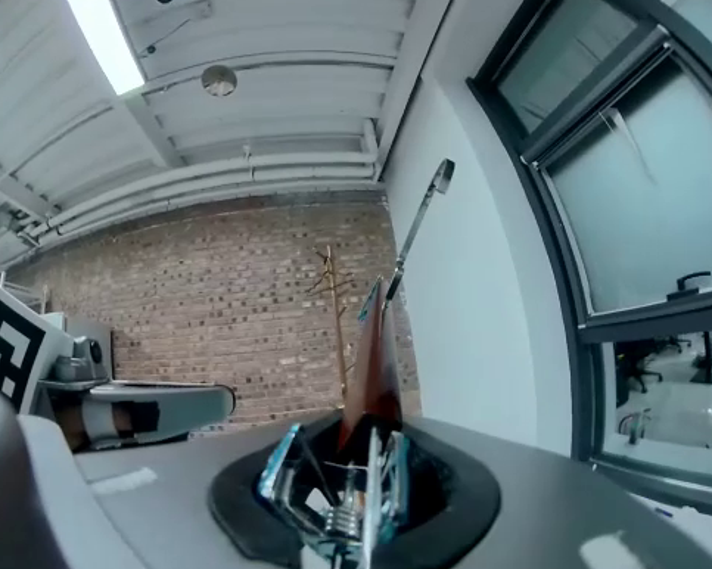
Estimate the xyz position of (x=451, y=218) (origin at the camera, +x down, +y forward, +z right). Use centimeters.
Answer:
(-34.5, 108.4, 49.2)

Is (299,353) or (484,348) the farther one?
(299,353)

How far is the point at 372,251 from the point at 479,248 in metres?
1.027

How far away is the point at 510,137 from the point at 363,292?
54.20 inches

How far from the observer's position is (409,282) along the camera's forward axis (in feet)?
5.551

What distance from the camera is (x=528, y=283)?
27.67 inches

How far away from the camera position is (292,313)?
1613 millimetres

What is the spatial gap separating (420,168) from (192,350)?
2.061 metres

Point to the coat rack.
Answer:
(326, 280)

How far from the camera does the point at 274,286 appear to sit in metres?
1.642

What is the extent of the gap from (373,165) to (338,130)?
44.4 centimetres

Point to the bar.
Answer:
(373, 360)

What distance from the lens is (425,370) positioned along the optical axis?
1484 millimetres

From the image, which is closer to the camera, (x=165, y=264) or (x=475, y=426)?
(x=475, y=426)

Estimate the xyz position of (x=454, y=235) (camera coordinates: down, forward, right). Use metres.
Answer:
(-0.257, 1.068, 0.499)

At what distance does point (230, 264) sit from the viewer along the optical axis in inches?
64.23

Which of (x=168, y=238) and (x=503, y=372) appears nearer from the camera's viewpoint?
(x=503, y=372)

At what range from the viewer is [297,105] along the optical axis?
54.97 inches

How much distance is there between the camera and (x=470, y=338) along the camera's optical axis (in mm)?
983
